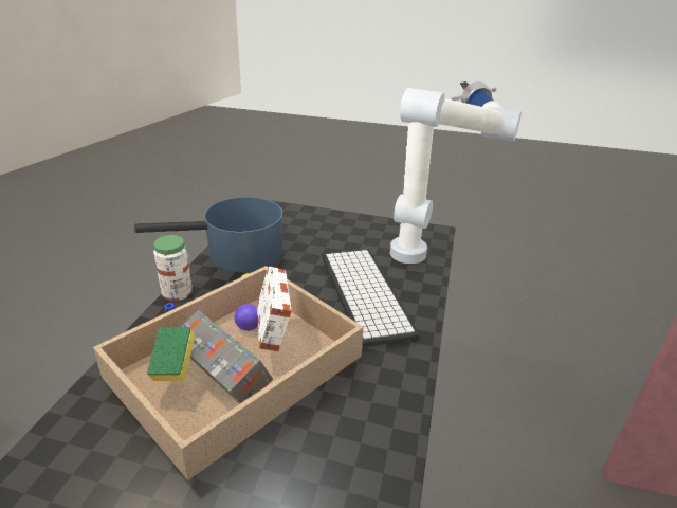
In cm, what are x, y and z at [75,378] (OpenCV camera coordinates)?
(-112.5, 53.1, 212.9)

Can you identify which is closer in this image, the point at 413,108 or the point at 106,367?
the point at 106,367

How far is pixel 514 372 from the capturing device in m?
2.266

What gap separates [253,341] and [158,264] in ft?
0.913

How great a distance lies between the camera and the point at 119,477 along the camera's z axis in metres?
0.766

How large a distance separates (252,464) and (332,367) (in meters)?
0.233

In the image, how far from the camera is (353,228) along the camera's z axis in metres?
1.483

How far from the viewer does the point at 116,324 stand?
2.440m

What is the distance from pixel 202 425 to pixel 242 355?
5.30 inches

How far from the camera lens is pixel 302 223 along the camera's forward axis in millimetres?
1494

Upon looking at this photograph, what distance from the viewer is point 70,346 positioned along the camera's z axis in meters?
2.294

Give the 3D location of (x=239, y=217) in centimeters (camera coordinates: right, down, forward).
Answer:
(-27.6, -10.2, 139.5)

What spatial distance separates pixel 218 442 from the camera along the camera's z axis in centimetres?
78.6

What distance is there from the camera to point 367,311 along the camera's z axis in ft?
3.659

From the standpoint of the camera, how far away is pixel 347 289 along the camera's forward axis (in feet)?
3.889

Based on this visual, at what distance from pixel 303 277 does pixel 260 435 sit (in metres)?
0.478

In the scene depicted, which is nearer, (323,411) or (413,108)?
(323,411)

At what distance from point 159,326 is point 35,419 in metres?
1.362

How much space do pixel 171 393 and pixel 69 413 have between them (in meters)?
0.172

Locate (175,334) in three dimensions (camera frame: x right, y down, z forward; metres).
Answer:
(-0.295, 0.146, 0.900)
